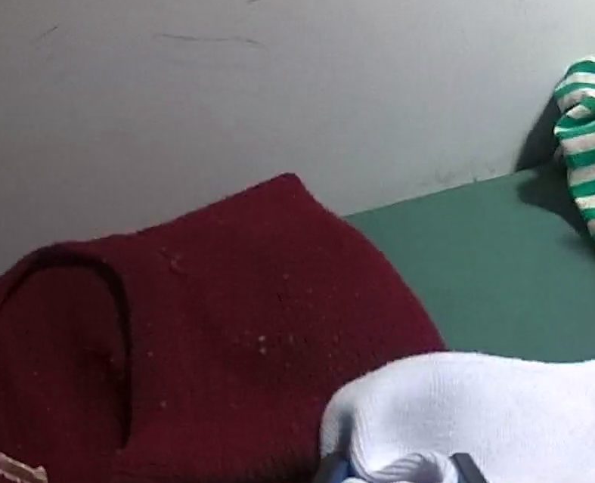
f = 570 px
> What is the depth value of the point at (243, 202) in inches? A rough figure will do. Digits only.
11
> I'd like the distance from the camera to the point at (178, 45). (Unit: inches) A rough figure will do. Digits only.
12
> I'd like the distance from the camera to the point at (283, 80). (Unit: inches) A rough figure will do. Digits only.
13
> The point at (455, 113) from the point at (178, 45), distance in inches? A rough figure will do. Digits only.
7
> Let me check the distance from the point at (431, 42) to the point at (283, 80). (Unit: inches) A rough figure will do. Digits only.
4
> What distance is the point at (431, 42) from the camera at in inches? A rough figure will do. Digits only.
13
> Is the camera more than 20 in away from the point at (455, 113)? (yes/no)
No.
